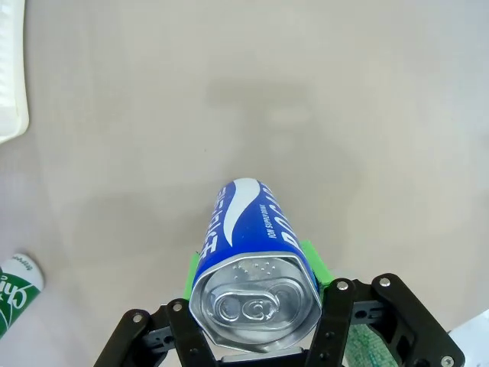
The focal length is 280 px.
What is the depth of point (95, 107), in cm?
20.5
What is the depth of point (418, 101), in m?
0.21
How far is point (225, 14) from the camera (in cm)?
19.3
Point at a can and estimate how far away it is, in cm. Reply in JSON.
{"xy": [255, 302], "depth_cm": 10.5}
